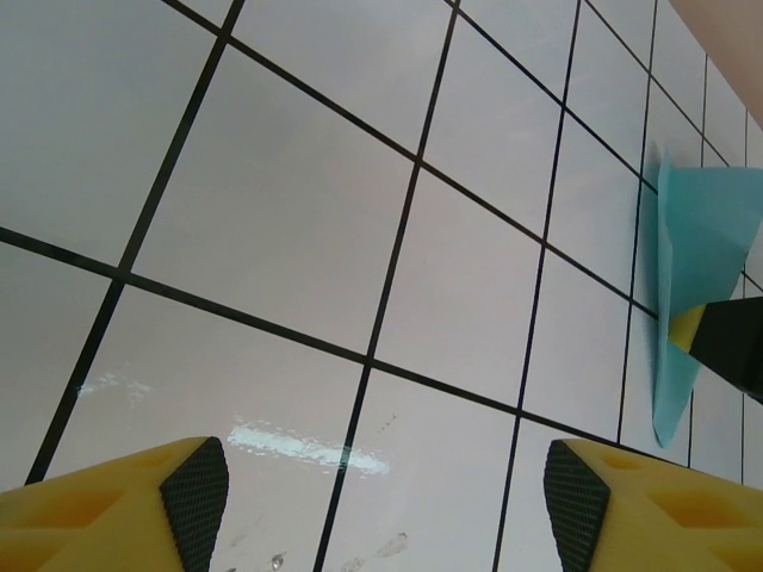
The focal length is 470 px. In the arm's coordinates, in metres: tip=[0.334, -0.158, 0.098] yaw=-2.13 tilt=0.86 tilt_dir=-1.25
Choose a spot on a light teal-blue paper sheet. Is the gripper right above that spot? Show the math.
Light teal-blue paper sheet: at (708, 207)
Going straight down, the gripper lands at: (232, 418)
Error right in the picture: about 0.358 m
Error up in the picture: about 0.139 m
Picture right, in the arm's axes = (cos(yaw), sin(yaw)) = (cos(-2.13), sin(-2.13)) = (-0.531, -0.848)
Picture up, in the arm's axes = (-sin(yaw), cos(yaw)) = (0.848, -0.531)
Move = error right * picture right + error up * picture up = 0.358 * (-0.531, -0.848) + 0.139 * (0.848, -0.531) = (-0.072, -0.377) m
Goal = tip + move = (0.334, -0.158) + (-0.072, -0.377) = (0.262, -0.535) m
Length of the move = sqrt((-0.072)^2 + (-0.377)^2) = 0.384 m
Lined up (within 0.02 m)? 0.384 >= 0.02, so no
